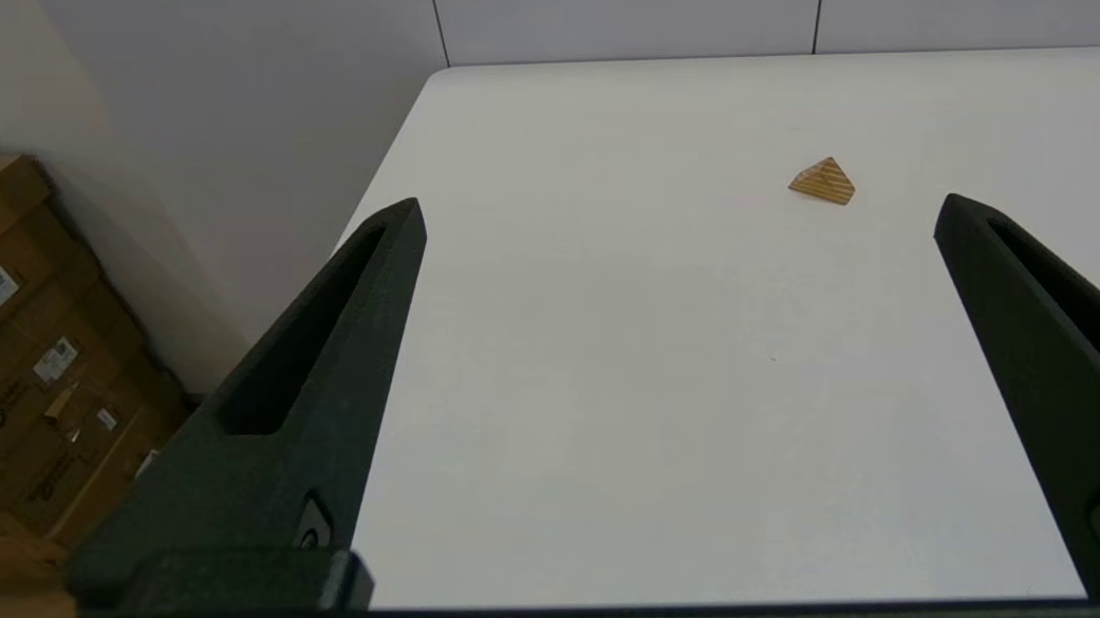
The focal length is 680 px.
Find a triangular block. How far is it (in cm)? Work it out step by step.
Pixel: (825, 183)
Endpoints: (803, 170), (853, 186)
Span in the image = √((853 − 803)² + (186 − 170)²) = 52 px
True span ≈ 4.2 cm
Distance = focal length × true span / span in the image = 680 × 4.2 / 52 = 54.9 cm
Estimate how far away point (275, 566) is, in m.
0.059
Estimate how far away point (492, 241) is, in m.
0.506
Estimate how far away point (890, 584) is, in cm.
31.1
